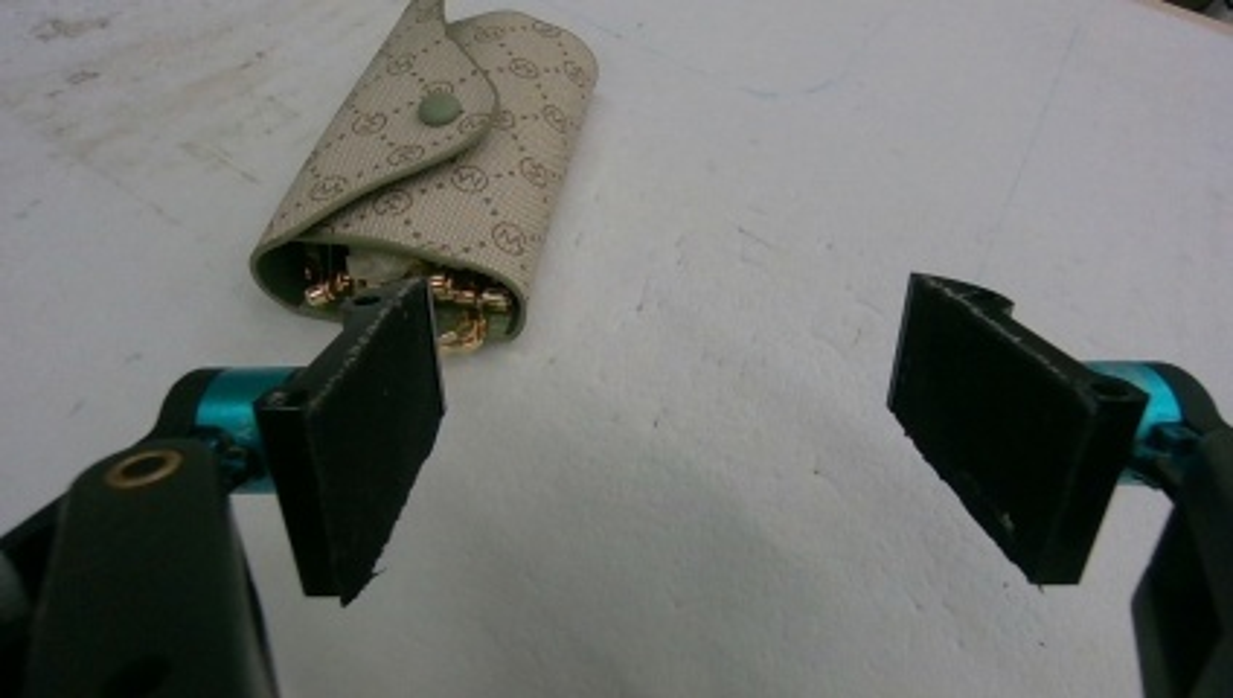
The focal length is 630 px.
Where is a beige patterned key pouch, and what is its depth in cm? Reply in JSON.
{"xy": [423, 196], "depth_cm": 14.2}
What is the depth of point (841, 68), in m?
0.239
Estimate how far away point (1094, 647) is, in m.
0.125
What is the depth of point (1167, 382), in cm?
8.1
